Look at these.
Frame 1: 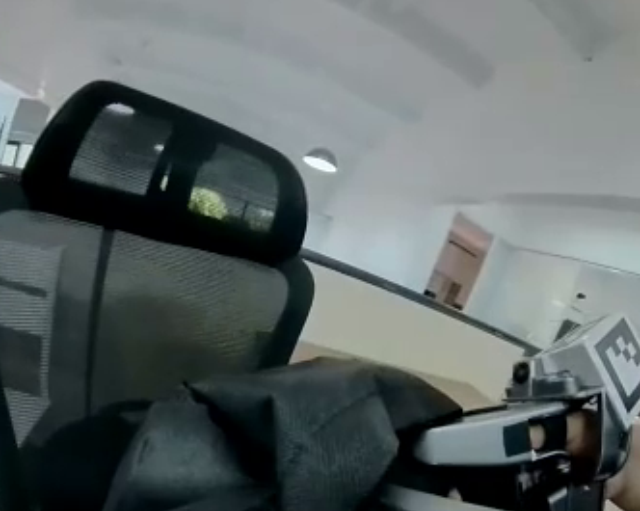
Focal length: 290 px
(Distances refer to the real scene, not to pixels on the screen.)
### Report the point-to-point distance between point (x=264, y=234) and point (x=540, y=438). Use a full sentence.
The straight-line distance between point (x=264, y=234) and point (x=540, y=438) is 39.7 centimetres.

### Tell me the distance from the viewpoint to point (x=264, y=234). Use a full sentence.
The distance between the lens and point (x=264, y=234) is 43.2 centimetres.

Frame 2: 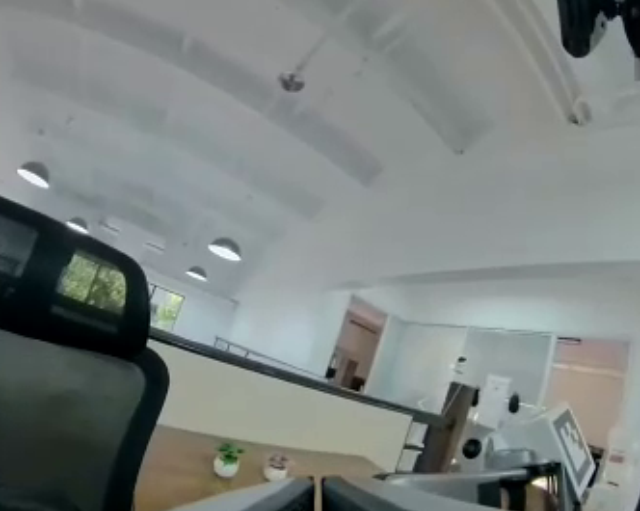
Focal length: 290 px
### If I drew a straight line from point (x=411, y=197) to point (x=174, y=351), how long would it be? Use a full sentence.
The real-world distance between point (x=411, y=197) and point (x=174, y=351) is approximately 290.6 centimetres.

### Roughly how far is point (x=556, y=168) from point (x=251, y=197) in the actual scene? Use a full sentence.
Taking depth into account, point (x=556, y=168) and point (x=251, y=197) are 375.8 centimetres apart.

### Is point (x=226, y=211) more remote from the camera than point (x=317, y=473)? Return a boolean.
true

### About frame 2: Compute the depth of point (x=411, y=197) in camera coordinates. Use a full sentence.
Measured from the camera, point (x=411, y=197) is 316.9 centimetres away.

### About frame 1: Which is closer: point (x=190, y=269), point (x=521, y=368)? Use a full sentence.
Of point (x=190, y=269) and point (x=521, y=368), the lower depth value goes to point (x=521, y=368).

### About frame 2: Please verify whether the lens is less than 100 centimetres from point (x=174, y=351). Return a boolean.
true

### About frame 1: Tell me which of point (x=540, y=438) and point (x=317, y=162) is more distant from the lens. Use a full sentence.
From the camera's viewpoint, the farther of point (x=540, y=438) and point (x=317, y=162) is point (x=317, y=162).

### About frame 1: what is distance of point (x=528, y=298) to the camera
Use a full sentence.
Along the camera's viewing axis, point (x=528, y=298) is 353.5 centimetres out.

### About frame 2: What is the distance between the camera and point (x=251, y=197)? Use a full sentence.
The range from the camera to point (x=251, y=197) is 445.4 centimetres.

